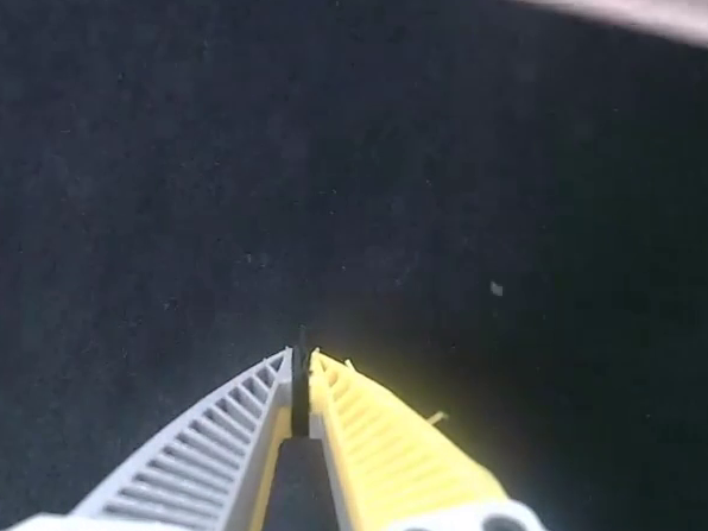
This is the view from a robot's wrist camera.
> Where along the depth axis is point (583, 304), counting from the camera (centimetres)? Just the number.
17.3
> Where along the depth axis is point (696, 263), counting from the camera (centimetres)? Just the number.
17.7
> How far away from the viewer does point (63, 492) sit (centimetres)? Just the number.
16.9
> Point (82, 172) is how far from the camera (centimetres)? Just the number.
18.5
> Guess how far point (57, 275) is from the lens. Report lengths in centimetres. Just the number.
17.7
> distance point (530, 61) and point (63, 492)
Report lengths in centimetres. Just the number.
21.1
> How far into the scene is point (314, 149), counting from the camera (centimetres)? Just the number.
18.6
> How far from the camera would you say point (530, 61) is (centimetres)? Just the number.
19.3
